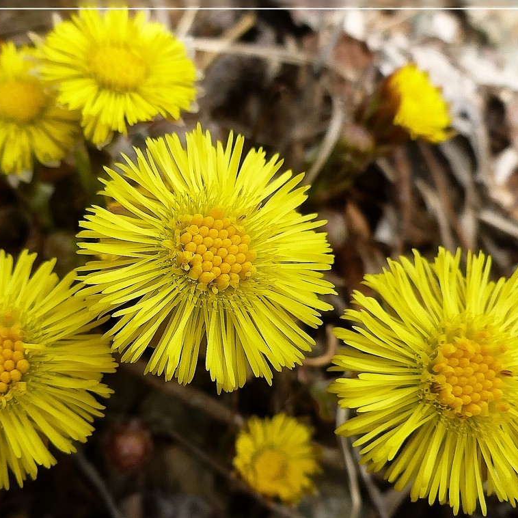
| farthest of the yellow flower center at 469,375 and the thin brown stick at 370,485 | thin brown stick |
